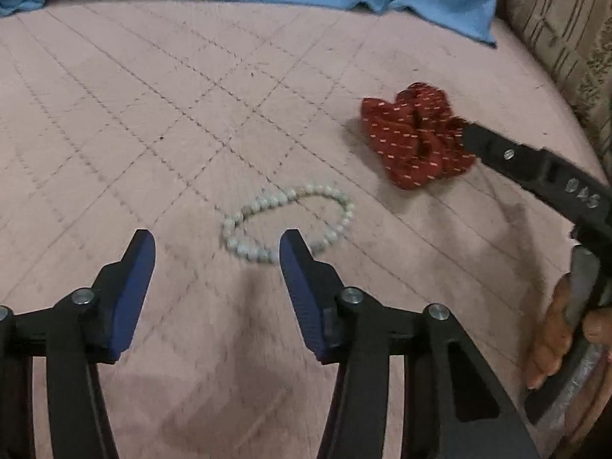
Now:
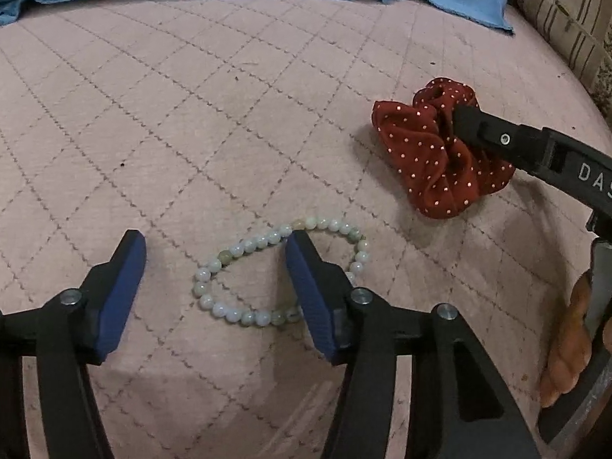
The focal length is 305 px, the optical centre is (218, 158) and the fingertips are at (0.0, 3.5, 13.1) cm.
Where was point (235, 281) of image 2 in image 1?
[253, 228]
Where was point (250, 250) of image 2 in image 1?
[264, 207]
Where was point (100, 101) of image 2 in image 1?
[138, 86]
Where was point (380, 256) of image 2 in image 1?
[363, 216]
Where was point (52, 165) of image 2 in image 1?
[99, 136]
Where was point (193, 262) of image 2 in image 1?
[221, 213]
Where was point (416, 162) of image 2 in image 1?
[393, 146]
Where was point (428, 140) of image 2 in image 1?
[403, 130]
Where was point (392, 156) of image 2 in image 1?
[374, 141]
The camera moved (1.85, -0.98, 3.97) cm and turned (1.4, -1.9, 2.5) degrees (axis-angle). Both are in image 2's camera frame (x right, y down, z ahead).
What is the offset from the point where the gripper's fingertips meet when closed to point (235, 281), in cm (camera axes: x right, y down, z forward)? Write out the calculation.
Same point in image 1: (253, 228)
Lens distortion: too large to triangulate
Depth ~ 11.3 cm
Right of the camera ~ 0.7 cm
Down from the camera ~ 4.8 cm
Offset = (right, down, depth) - fingertips = (0.7, 4.8, 11.3) - (0.0, 3.5, 13.1) = (0.7, 1.3, -1.8) cm
Is that point where the fingertips would close? yes
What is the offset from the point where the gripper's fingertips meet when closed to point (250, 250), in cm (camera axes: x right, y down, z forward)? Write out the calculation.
Same point in image 1: (264, 207)
Lens distortion: too large to triangulate
Depth ~ 12.0 cm
Right of the camera = (x - centre x) * depth / focal length = (250 - 218) * 12.0 / 305 = 1.3 cm
Down from the camera = (y - centre y) * depth / focal length = (250 - 158) * 12.0 / 305 = 3.6 cm
Offset = (right, down, depth) - fingertips = (1.3, 3.6, 12.0) - (0.0, 3.5, 13.1) = (1.3, 0.1, -1.1) cm
Is that point where the fingertips would close? yes
